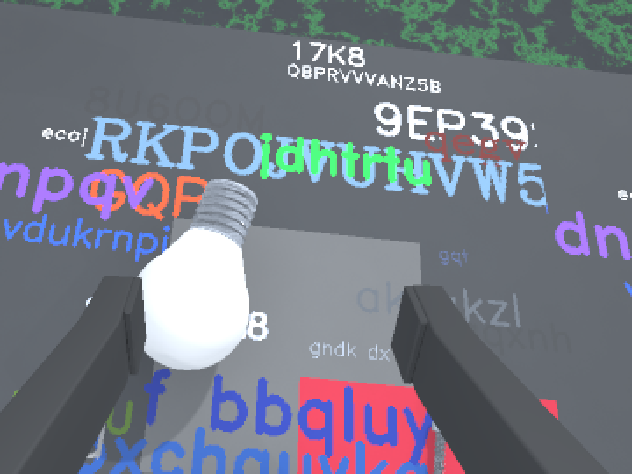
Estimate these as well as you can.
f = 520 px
The vector from the bulb at (201,283) to the bolt at (438,467) has a length of 5 inches.
Seen from the camera, the bulb at (201,283) lies at a depth of 8 inches.
The bolt at (438,467) is at a depth of 9 inches.
The depth of the spot at (478,14) is 62 inches.
